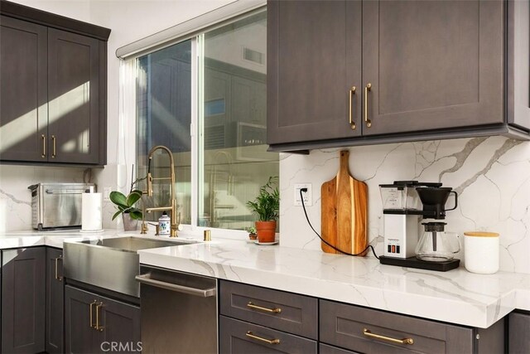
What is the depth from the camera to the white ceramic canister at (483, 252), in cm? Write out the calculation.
Opposite edges: (481, 231), (481, 274)
Actual size across the line of sight: about 14.8 cm
Size in the image = 274 - 231 = 43 px
Focal length: about 450 px
Distance = focal length * actual size / size in the image = 450 * 14.8 / 43 = 154.9 cm
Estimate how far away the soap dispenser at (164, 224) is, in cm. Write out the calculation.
Opposite edges: (164, 211), (164, 235)
Actual size across the line of sight: about 15.6 cm
Size in the image = 235 - 211 = 24 px
Distance = focal length * actual size / size in the image = 450 * 15.6 / 24 = 292.5 cm
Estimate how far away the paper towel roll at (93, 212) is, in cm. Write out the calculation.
Opposite edges: (91, 192), (91, 231)
Actual size across the line of sight: about 27.3 cm
Size in the image = 231 - 192 = 39 px
Distance = focal length * actual size / size in the image = 450 * 27.3 / 39 = 315.0 cm
